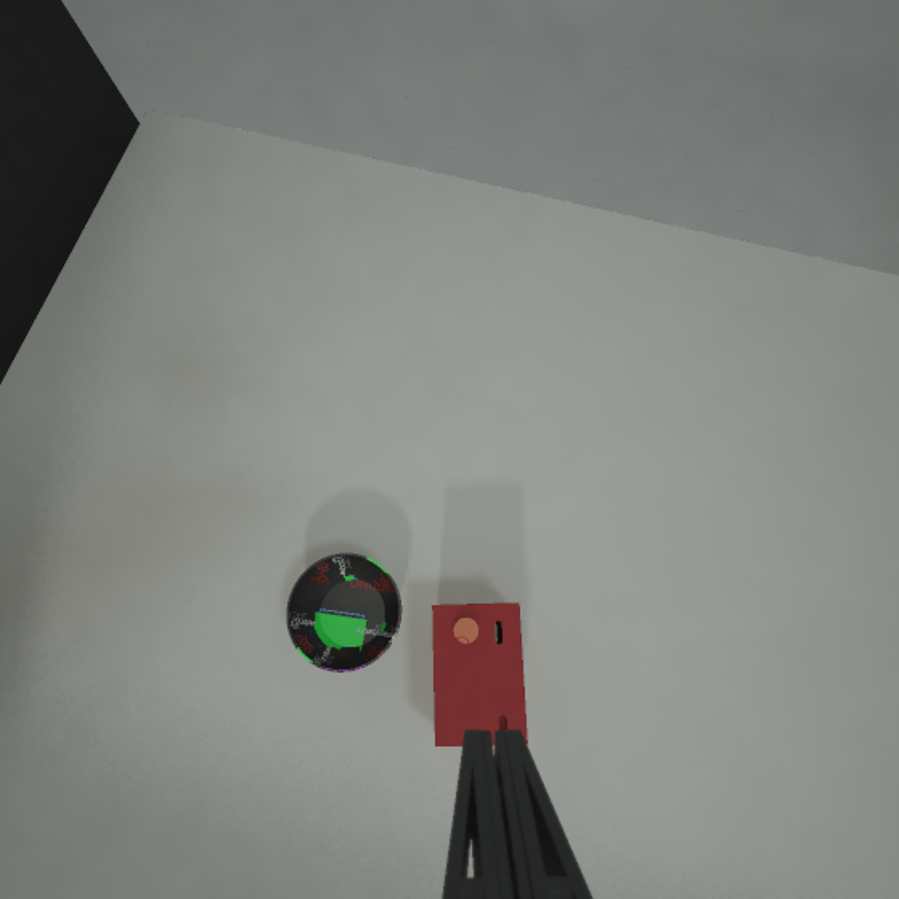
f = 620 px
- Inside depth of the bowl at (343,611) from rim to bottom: 1.4 inches
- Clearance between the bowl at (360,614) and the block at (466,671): 0.9 inches
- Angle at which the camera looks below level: 73 deg
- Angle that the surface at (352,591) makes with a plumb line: 90 deg
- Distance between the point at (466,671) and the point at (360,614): 4.4 inches
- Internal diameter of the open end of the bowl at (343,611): 3.1 inches
